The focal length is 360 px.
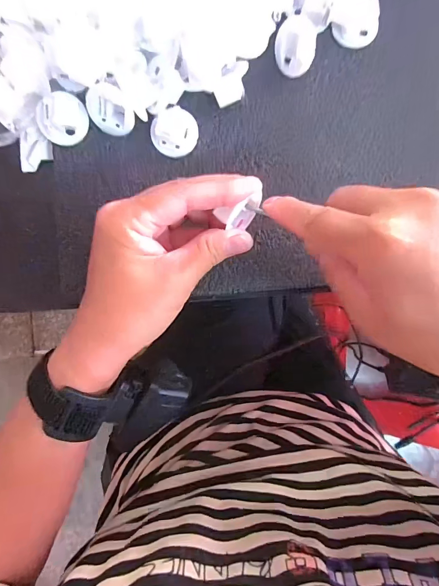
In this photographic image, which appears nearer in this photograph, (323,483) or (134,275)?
(134,275)

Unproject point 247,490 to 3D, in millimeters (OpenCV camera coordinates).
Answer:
(21, 149, 266)

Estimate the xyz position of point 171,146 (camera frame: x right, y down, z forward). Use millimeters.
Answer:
(-34, -104, 257)

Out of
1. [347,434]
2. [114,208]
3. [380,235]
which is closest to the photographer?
[380,235]

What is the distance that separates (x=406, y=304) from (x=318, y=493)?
17.1 cm

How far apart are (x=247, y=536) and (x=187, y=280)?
0.17 meters

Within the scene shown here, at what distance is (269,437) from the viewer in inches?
12.69

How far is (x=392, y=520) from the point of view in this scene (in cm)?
23.1

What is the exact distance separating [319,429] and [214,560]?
0.17m

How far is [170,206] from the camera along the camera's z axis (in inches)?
7.65

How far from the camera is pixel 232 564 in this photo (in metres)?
0.21

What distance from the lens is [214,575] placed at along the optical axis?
0.665 ft

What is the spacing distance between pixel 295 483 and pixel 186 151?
0.26m

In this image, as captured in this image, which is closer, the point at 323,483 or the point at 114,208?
the point at 114,208

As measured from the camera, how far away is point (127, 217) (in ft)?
0.62

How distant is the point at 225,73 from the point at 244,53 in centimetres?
1.9

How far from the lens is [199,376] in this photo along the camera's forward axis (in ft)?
1.24

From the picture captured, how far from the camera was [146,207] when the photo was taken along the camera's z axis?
7.50 inches

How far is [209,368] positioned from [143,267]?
0.700 feet

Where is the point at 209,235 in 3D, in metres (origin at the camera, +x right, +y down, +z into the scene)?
(-0.007, -0.034, 0.213)

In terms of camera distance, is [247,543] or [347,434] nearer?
[247,543]

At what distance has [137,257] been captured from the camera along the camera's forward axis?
194 mm

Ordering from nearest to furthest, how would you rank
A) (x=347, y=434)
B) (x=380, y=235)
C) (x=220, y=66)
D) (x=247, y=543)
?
(x=380, y=235), (x=247, y=543), (x=220, y=66), (x=347, y=434)
